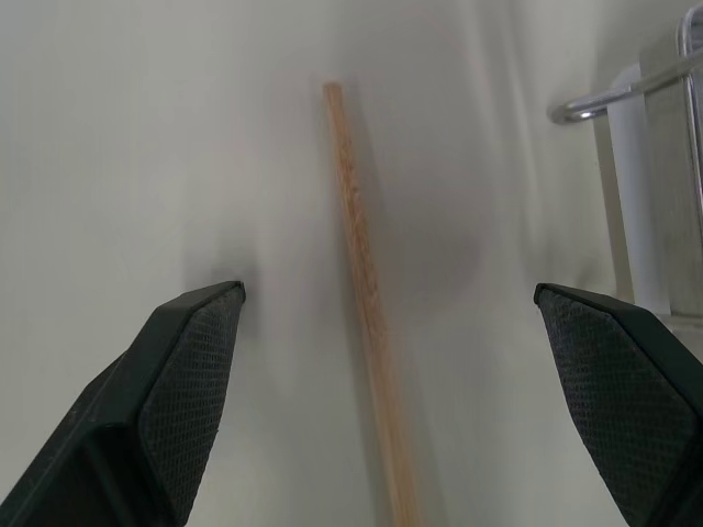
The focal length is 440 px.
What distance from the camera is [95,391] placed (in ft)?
0.204

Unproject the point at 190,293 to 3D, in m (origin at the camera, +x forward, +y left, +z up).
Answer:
(0.090, 0.033, -0.006)

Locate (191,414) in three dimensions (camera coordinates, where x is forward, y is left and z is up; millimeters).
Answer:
(71, 26, -24)

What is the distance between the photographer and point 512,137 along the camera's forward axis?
11.6cm

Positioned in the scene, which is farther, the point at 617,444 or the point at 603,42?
the point at 603,42

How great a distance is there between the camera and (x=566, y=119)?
11.7 centimetres

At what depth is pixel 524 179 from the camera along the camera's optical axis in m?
0.116

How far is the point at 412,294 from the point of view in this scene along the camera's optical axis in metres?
0.108

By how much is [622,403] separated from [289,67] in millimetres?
100

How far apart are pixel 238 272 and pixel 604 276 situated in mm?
97

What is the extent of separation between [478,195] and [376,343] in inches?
1.82

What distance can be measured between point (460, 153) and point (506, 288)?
1.46 inches

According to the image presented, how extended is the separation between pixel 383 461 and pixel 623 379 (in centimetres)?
6.1

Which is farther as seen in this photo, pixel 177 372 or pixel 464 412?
pixel 464 412

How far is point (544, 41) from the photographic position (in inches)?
4.64

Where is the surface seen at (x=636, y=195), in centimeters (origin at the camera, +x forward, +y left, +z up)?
(10.5, -7.0, 1.7)

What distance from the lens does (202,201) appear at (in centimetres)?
10.3

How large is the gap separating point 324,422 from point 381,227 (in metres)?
0.049

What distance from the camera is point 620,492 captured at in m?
0.071

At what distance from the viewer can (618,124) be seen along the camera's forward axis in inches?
4.16
